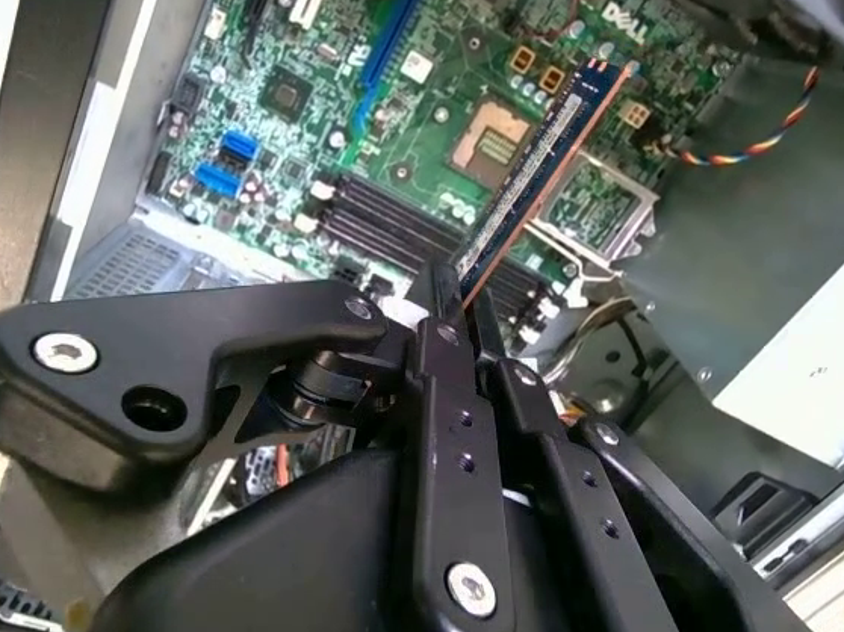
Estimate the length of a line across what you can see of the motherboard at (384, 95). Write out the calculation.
Real size: about 25.7 cm
Endpoints: (194, 40), (660, 176)
Size in the image = sqrt((660 - 194)^2 + (176 - 40)^2) = 485 px
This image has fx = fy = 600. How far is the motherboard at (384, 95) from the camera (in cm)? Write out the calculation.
Depth = focal length * real size / size in the image = 600 * 25.7 / 485 = 31.8 cm
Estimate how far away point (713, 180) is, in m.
0.30
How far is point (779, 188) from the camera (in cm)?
25.6
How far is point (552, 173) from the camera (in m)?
0.13
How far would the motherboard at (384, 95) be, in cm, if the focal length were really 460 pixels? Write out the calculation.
Depth = focal length * real size / size in the image = 460 * 25.7 / 485 = 24.4 cm
